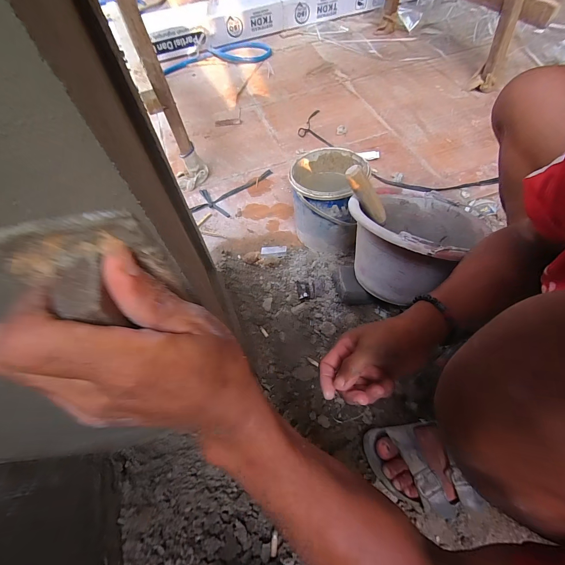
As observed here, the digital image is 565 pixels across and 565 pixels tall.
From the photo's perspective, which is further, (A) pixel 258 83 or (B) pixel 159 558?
(A) pixel 258 83

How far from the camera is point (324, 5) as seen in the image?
1.33 metres

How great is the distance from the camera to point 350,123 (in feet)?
3.36

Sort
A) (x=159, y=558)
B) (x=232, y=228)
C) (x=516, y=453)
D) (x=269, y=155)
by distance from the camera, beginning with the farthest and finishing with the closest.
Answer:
(x=269, y=155) > (x=232, y=228) > (x=159, y=558) > (x=516, y=453)

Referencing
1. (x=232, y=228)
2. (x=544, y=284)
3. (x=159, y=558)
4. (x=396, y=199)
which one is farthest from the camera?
(x=232, y=228)

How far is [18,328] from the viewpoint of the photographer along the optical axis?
0.338 ft

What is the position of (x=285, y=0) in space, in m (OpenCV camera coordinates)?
(0.015, -1.269, 1.297)

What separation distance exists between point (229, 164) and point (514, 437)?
1.00 metres

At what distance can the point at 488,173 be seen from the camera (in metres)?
0.84

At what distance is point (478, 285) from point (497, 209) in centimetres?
55.7

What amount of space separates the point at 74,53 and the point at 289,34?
136.9 centimetres

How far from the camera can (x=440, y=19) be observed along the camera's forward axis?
133.6 centimetres

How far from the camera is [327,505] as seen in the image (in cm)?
18.6

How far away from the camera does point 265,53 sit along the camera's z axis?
128.9 centimetres

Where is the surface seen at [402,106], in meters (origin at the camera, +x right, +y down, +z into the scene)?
(0.445, -0.651, 1.059)

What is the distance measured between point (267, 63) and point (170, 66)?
1.464ft

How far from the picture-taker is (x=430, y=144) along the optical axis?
3.087 ft

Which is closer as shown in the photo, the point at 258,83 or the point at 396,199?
the point at 396,199

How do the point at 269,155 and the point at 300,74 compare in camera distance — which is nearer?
the point at 269,155

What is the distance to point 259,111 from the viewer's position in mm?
1106

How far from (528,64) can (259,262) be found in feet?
4.47

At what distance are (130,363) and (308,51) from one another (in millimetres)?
1592

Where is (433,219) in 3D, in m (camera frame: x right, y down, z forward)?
(0.314, -0.131, 0.595)
